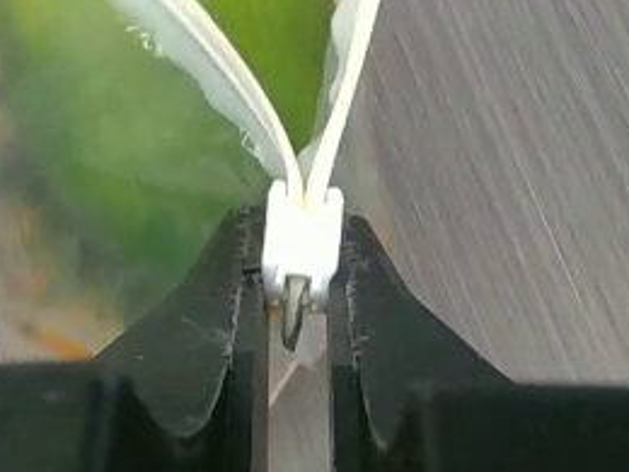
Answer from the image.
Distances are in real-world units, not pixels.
The Euclidean distance from point <468, 64> to point <3, 175> measures 0.21 m.
The Euclidean distance from point <243, 441> to point <381, 323> measures 0.02 m.
The Euclidean distance from point <335, 262> to point <368, 281> measures 0.01 m.
When point <231, 78> and point <243, 441> are compared by distance to the camera, the closer is point <243, 441>.
The photo places point <335, 262> at a depth of 0.12 m.
The distance between the lens and point <381, 323> is 0.10 m.
